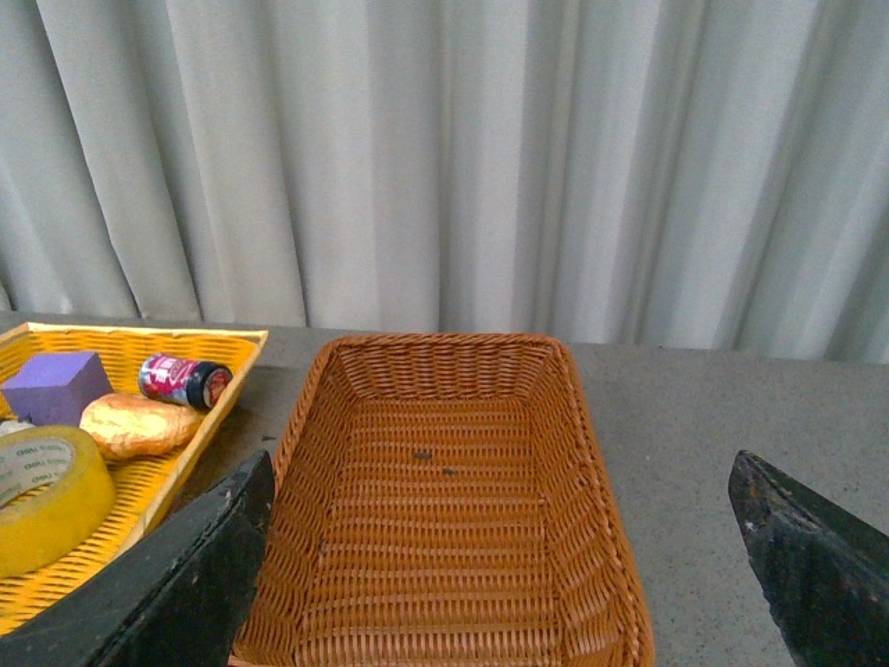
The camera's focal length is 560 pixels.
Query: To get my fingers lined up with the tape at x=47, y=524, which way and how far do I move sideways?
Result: About 29.0 cm left.
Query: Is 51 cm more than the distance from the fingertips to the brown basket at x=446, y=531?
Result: Yes.
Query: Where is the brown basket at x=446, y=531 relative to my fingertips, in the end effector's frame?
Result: It's 0.8 cm left, 26.3 cm down and 21.2 cm forward.
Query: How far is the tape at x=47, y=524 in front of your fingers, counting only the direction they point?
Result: That'd be 19.4 cm.
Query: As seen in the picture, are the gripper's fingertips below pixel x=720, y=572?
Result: No.
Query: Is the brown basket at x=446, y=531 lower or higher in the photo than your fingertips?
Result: In the photo, the brown basket at x=446, y=531 appears lower than the fingertips.
